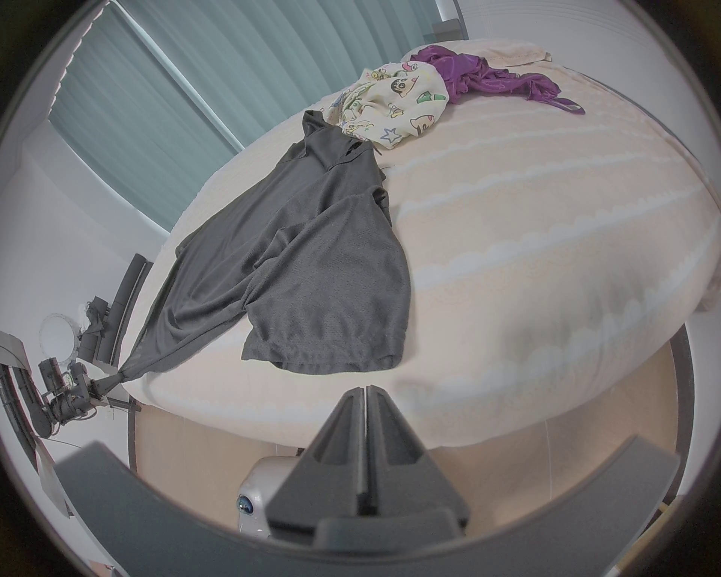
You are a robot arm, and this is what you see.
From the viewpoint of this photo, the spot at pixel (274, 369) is 0.150 m away.
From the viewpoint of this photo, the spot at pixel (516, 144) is 0.156 m away.
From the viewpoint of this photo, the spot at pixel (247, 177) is 0.489 m away.
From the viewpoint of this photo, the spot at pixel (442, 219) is 0.152 m away.
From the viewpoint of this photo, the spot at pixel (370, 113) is 0.249 m away.
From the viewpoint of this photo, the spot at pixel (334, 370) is 0.129 m away.
